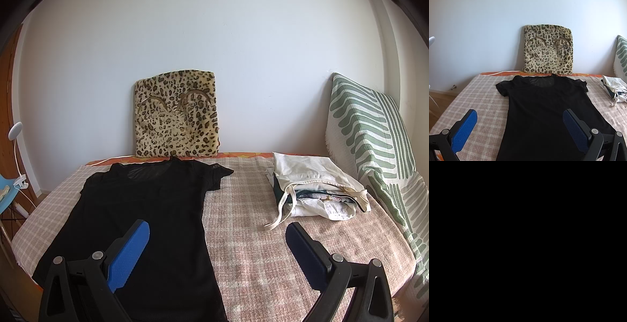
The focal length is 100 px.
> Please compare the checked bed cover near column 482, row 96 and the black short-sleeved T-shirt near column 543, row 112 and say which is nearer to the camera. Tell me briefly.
The black short-sleeved T-shirt.
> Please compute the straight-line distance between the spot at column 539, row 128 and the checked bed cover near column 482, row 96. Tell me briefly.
About 329 mm, straight-line.
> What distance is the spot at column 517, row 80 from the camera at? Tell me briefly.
I'd say 595 mm.
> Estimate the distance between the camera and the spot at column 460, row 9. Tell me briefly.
Its depth is about 603 mm.
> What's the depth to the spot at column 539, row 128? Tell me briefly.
309 mm from the camera.
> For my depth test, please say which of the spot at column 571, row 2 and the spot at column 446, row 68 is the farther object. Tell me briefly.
The farther one is the spot at column 446, row 68.
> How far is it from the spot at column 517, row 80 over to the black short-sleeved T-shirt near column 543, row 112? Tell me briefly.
That's roughly 282 mm.
